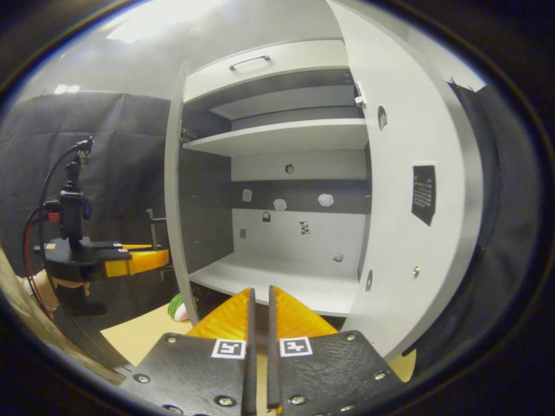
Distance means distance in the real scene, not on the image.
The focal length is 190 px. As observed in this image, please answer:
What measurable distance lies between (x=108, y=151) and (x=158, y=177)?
400 mm

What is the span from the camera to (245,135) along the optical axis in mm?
412

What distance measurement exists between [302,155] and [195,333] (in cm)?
62.5

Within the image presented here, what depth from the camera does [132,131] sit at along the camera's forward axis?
2.520ft

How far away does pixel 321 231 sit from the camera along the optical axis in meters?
0.614

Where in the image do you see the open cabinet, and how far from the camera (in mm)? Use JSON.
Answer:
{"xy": [293, 173], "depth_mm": 633}

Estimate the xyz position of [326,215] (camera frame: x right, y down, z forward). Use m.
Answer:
(0.164, 0.026, 0.601)

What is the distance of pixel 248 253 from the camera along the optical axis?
0.735 meters

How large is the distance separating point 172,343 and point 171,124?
0.550 m

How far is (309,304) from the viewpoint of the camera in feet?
1.268

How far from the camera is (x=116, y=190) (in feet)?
2.415

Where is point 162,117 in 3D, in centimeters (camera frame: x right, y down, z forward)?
(-75.5, -71.0, 93.5)

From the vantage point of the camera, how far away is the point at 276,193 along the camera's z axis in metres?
0.665

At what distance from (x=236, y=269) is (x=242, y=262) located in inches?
2.45

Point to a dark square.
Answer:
(425, 192)

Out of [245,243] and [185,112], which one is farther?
[245,243]

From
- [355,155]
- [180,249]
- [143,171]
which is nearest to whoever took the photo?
[180,249]

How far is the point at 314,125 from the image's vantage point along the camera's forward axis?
0.347 metres

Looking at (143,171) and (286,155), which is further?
(143,171)
